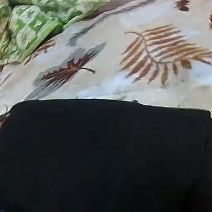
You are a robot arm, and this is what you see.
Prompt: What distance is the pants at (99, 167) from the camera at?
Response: The pants at (99, 167) appears at a camera distance of 15.2cm.

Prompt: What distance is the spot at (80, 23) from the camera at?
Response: The spot at (80, 23) appears at a camera distance of 53.9cm.

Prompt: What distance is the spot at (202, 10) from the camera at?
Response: The spot at (202, 10) appears at a camera distance of 34.5cm.

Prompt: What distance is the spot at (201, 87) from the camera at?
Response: The spot at (201, 87) appears at a camera distance of 20.9cm.

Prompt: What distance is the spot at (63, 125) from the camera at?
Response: The spot at (63, 125) appears at a camera distance of 19.2cm.

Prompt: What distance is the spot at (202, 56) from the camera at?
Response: The spot at (202, 56) appears at a camera distance of 25.2cm.

